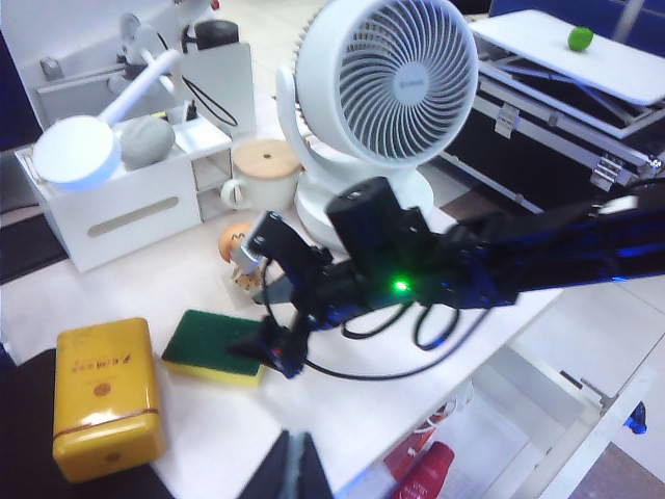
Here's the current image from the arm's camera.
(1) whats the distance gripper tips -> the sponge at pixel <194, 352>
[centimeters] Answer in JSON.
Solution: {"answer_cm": 44.2}
